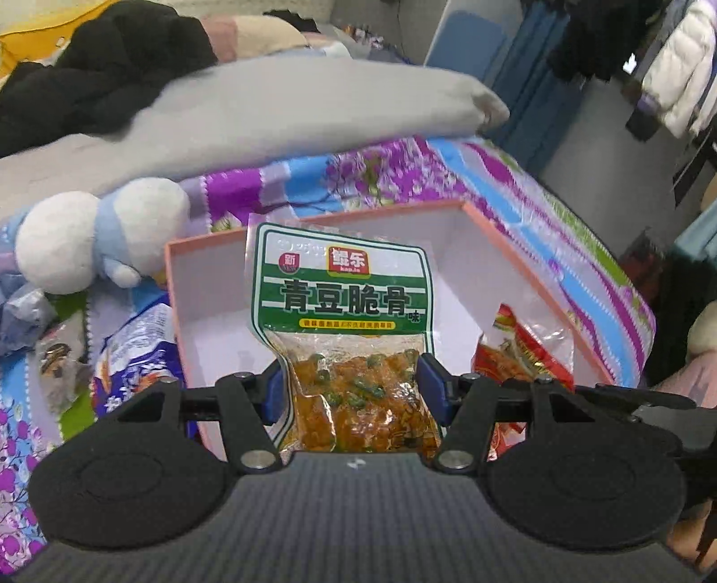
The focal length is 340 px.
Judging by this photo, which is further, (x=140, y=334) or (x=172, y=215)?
(x=172, y=215)

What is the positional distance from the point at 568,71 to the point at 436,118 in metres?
0.945

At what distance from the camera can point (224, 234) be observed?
0.266 metres

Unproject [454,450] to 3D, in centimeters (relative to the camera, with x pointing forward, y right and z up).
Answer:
(6.3, 2.1, -3.6)

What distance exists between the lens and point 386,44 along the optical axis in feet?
5.380

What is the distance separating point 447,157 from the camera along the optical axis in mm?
707

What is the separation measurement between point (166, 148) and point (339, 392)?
0.461 meters

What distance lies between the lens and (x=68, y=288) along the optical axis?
0.259m

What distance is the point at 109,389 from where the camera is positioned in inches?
9.02

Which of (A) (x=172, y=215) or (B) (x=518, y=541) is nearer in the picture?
(B) (x=518, y=541)

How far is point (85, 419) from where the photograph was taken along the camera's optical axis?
0.738ft

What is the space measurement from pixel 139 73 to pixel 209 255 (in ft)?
1.897

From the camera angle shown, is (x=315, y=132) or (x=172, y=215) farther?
(x=315, y=132)

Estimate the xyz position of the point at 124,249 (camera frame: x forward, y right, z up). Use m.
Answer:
(0.279, -0.235, 0.033)

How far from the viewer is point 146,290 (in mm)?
336

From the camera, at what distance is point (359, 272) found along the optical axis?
0.552 feet

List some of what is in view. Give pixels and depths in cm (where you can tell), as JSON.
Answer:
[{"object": "flowered bedspread", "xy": [516, 189], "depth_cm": 72.6}, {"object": "green snack pouch", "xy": [341, 305], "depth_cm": 16.2}, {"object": "green snack packet", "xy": [341, 332], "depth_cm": 15.8}, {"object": "blue snack bag", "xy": [135, 354], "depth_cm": 23.8}, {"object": "plush toy", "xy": [90, 238], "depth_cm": 26.2}, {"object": "pink-rimmed box", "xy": [314, 220]}]

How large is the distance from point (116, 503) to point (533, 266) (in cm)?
56.7
